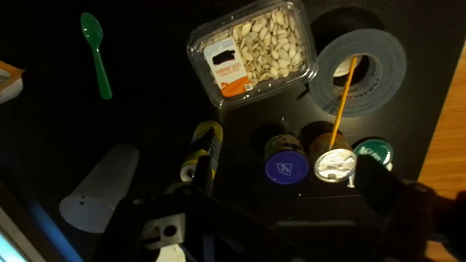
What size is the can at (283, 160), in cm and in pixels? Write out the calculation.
Actual span ≈ 10.3 cm
Edge pixels: (275, 136), (292, 183)
Span in the image = √((292 − 275)² + (183 − 136)²) = 50 px
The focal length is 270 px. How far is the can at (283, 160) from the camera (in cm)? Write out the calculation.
Depth = focal length × actual span ÷ span in the image = 270 × 10.3 ÷ 50 = 55.6 cm
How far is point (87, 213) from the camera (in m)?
0.458
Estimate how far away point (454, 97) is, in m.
1.035
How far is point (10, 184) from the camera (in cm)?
67.4
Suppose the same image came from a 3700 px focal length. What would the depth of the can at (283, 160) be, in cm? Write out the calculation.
Depth = focal length × actual span ÷ span in the image = 3700 × 10.3 ÷ 50 = 762.2 cm
